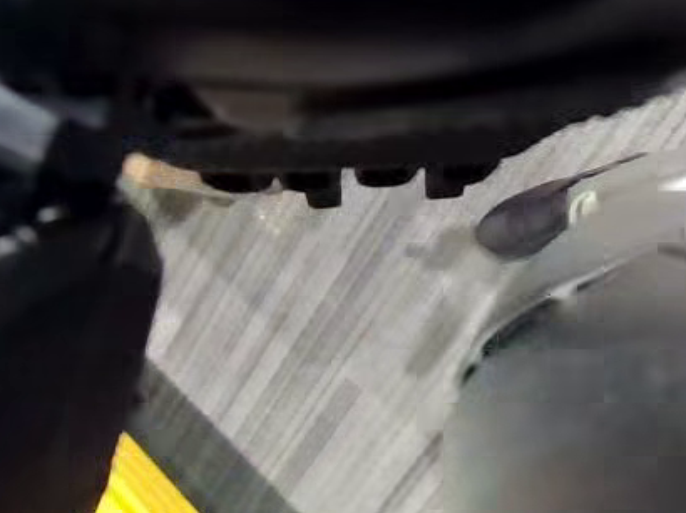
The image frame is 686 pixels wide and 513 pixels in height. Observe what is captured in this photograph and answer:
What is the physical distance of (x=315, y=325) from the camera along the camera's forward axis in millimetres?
700

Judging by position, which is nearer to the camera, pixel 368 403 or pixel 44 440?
pixel 44 440

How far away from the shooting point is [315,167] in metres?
0.076

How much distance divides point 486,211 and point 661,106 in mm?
202

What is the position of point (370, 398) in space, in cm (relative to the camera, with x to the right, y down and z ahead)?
(3.7, 19.2, 67.4)

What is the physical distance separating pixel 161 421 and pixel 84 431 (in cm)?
79.8

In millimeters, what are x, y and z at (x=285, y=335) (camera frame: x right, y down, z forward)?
(-82, 115, 715)

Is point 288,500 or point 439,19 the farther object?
point 288,500

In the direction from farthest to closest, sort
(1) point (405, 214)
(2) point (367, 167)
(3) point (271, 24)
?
(1) point (405, 214), (2) point (367, 167), (3) point (271, 24)

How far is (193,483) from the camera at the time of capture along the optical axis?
755mm

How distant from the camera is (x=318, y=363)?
2.290ft

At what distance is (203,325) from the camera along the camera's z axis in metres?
0.761

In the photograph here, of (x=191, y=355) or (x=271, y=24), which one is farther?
(x=191, y=355)

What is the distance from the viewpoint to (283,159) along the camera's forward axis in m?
0.070

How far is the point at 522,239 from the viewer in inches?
22.03

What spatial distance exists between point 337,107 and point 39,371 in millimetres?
43

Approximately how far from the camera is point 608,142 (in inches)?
23.30

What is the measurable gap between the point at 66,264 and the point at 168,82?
0.021 m

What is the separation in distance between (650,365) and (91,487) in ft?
0.357

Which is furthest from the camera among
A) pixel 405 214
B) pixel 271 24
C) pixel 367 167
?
pixel 405 214

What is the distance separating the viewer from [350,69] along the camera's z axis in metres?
0.052

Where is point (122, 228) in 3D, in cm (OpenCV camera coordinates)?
(-2.4, -0.3, 5.4)

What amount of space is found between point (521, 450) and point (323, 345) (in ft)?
1.979
